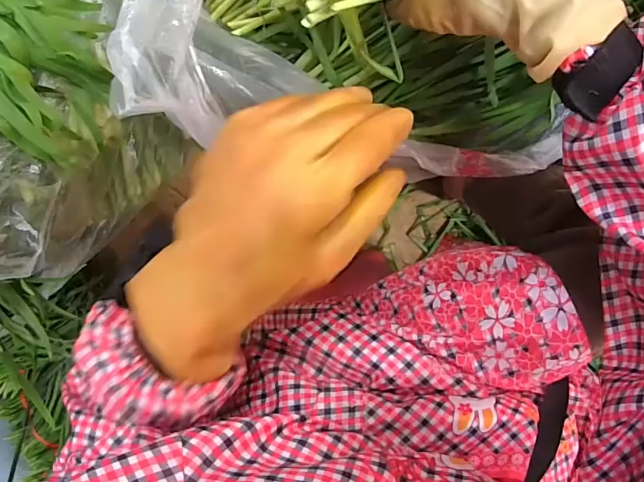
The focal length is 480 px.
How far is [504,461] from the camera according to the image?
12.28 inches

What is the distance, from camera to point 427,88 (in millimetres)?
409

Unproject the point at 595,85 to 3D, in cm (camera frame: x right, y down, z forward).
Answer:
(13.7, -7.4, 19.8)

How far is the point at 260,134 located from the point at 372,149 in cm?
5.3

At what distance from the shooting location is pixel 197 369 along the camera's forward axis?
25.6 cm

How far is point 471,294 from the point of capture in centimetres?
35.3

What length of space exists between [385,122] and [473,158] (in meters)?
0.175

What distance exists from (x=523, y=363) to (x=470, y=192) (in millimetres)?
292

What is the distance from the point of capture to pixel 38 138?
24.1 cm

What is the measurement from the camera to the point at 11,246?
10.26 inches

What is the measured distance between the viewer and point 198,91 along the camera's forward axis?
24.8 centimetres

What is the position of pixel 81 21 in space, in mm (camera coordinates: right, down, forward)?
(-167, -158, 283)

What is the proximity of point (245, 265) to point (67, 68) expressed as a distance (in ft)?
0.574

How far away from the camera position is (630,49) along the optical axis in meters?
0.196

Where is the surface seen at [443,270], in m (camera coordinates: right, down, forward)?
(0.108, 0.026, 0.415)

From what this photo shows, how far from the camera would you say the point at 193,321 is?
0.763 ft

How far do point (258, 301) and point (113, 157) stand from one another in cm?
21.4
